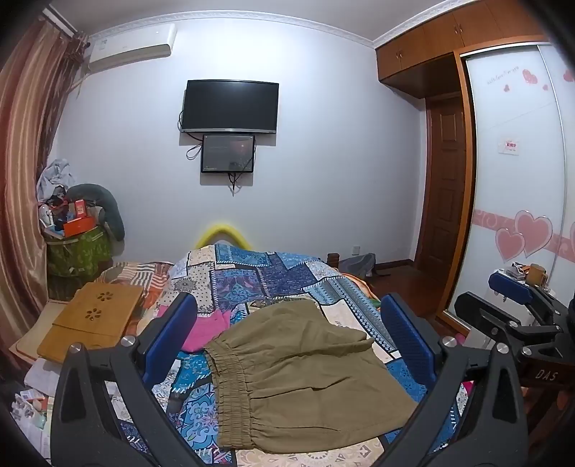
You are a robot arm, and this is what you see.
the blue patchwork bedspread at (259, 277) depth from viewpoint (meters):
0.89
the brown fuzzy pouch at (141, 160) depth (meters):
not visible
